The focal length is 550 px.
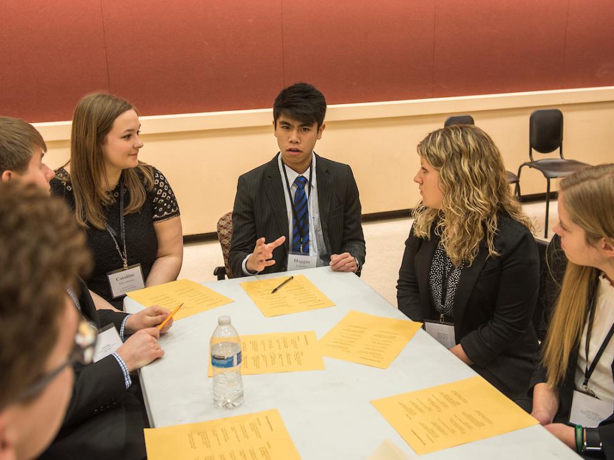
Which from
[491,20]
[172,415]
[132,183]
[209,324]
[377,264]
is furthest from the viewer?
[491,20]

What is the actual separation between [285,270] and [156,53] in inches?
123

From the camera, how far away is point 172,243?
290 centimetres

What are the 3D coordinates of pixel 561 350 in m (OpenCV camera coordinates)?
(0.81, 0.38, 1.74)

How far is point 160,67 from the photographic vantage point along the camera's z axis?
199 inches

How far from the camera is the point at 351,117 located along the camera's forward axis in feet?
18.2

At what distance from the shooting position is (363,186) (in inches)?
231

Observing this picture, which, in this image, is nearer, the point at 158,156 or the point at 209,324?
the point at 209,324

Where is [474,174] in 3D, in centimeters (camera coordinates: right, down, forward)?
(64, -21, 211)

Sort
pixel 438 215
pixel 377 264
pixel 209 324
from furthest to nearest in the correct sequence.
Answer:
pixel 377 264 > pixel 438 215 > pixel 209 324

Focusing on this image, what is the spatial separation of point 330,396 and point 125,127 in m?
1.81

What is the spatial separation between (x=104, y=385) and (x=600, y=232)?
1510mm

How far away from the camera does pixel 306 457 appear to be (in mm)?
1247

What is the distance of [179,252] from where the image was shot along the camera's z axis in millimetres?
2937

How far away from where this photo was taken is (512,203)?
2.17 metres

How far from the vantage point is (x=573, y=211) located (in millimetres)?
1602

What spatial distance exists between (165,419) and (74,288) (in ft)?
2.43

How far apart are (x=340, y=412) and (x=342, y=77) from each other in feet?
15.3

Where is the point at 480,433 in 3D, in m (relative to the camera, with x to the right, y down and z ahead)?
(0.42, 0.49, 1.32)

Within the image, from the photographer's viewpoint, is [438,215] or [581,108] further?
[581,108]

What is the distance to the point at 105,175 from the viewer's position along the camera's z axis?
106 inches

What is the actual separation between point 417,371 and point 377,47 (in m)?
4.69

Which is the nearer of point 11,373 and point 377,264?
point 11,373
